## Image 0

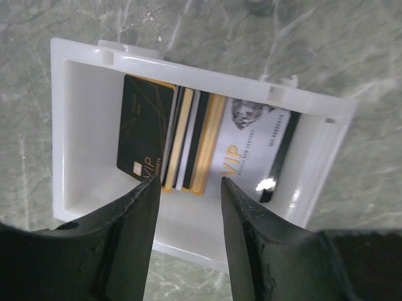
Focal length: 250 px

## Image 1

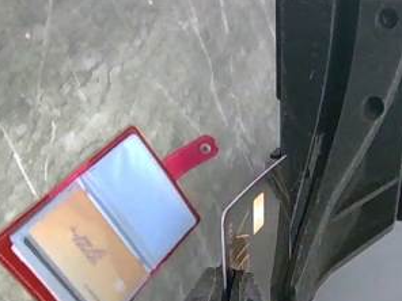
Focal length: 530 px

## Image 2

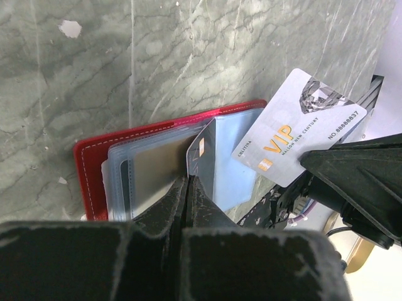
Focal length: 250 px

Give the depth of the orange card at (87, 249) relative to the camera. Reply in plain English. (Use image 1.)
The orange card at (87, 249) appears at a camera distance of 39.4 cm.
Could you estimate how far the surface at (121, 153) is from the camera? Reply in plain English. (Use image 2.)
The distance between the camera and the surface at (121, 153) comes out to 12.6 cm.
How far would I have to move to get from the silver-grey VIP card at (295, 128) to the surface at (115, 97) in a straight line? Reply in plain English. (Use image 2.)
distance from the silver-grey VIP card at (295, 128) to the surface at (115, 97) is roughly 12.0 cm
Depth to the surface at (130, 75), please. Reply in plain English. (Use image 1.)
The surface at (130, 75) appears at a camera distance of 47.7 cm.
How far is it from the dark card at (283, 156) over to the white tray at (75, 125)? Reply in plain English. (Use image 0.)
The straight-line distance between the dark card at (283, 156) and the white tray at (75, 125) is 15.1 cm.
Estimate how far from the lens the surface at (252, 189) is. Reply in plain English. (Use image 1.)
The estimated depth of the surface at (252, 189) from the camera is 16.5 cm.
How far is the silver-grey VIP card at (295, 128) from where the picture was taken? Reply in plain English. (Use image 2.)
By my estimate, the silver-grey VIP card at (295, 128) is 17.2 cm from the camera.
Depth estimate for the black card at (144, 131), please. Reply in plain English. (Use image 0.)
By my estimate, the black card at (144, 131) is 20.1 cm from the camera.
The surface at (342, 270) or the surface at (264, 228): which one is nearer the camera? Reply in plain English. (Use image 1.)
Checking the surface at (342, 270) against the surface at (264, 228), the one with less depth is the surface at (264, 228).
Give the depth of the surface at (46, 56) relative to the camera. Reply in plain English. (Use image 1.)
The surface at (46, 56) has a depth from the camera of 42.7 cm.
